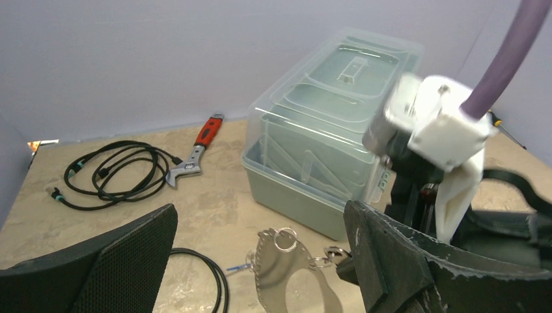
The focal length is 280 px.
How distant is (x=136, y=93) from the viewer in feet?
2.051

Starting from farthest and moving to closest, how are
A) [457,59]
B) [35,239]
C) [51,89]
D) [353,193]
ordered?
[457,59] → [51,89] → [35,239] → [353,193]

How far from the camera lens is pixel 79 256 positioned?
0.240 ft

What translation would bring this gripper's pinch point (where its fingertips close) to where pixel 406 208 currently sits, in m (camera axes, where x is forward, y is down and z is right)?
(0.009, 0.004, 0.079)

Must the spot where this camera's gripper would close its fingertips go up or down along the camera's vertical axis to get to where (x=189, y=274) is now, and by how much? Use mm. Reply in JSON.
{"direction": "down", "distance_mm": 153}

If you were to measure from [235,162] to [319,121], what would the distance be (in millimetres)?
284

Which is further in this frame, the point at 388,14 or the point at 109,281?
the point at 388,14

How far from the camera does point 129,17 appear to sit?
1.714ft

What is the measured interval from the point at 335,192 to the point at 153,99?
48.4 cm

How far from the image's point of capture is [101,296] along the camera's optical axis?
0.077 meters

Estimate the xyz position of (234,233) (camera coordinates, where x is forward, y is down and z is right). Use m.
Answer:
(0.482, 0.128, -0.079)

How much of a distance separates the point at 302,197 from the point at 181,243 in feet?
0.717

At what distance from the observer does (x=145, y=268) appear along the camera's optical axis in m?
0.102

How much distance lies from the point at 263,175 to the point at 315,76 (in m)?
0.181

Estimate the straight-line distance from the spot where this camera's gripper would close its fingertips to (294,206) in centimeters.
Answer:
31.7

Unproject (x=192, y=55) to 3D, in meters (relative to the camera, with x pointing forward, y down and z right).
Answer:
(0.603, -0.223, -0.191)

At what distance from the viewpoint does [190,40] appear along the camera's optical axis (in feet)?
1.908

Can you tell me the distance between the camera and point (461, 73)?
87.4 cm

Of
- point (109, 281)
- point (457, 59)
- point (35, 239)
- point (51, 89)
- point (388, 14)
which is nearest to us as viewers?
point (109, 281)

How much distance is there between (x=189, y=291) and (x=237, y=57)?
0.482 metres

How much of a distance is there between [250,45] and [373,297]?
612mm

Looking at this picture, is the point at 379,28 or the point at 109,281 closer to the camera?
the point at 109,281

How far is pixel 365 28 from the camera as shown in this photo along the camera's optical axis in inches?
26.72

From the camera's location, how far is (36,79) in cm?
55.0

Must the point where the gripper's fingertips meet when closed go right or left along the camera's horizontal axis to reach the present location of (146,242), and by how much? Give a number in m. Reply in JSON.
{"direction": "left", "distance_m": 0.041}

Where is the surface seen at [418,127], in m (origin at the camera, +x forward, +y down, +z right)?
(0.110, -0.012, 0.054)

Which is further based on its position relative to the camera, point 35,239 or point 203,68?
point 203,68
